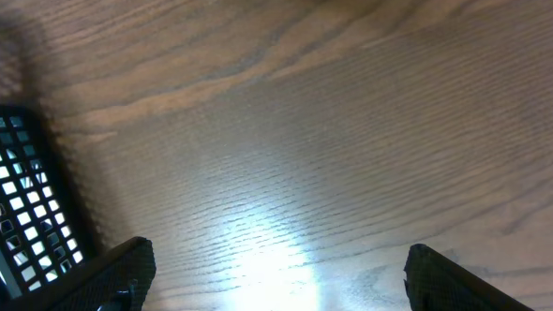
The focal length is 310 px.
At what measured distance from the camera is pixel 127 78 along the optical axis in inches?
9.94

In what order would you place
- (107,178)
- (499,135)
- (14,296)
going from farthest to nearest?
(107,178), (499,135), (14,296)

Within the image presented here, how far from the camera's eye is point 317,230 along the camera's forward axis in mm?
262

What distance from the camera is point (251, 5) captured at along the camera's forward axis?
23.3cm

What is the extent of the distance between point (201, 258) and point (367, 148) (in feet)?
0.577

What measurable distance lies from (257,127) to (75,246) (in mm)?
187

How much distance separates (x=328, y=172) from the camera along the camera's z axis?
0.827 ft

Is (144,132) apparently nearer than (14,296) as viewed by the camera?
No

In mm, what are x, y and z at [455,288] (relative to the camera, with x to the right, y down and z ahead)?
(41, 31, 70)

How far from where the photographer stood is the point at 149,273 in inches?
3.84

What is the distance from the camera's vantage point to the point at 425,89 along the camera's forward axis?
23.3 centimetres

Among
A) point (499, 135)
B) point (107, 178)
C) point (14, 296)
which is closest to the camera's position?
point (14, 296)

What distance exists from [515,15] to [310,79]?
0.154 m

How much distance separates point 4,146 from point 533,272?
0.432m

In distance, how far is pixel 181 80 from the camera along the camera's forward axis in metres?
0.249

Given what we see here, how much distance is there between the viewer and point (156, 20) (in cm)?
24.1

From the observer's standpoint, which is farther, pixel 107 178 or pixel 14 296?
pixel 107 178

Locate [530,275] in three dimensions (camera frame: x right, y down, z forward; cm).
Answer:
(21.3, 10.1, 25.3)

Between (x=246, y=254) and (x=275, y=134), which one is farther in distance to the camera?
(x=246, y=254)

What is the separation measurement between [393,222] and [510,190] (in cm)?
9.5

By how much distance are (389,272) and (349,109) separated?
146 millimetres

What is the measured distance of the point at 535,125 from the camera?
0.230m

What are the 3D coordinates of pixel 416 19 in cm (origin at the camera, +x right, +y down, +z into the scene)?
(10.5, -10.2, 22.4)
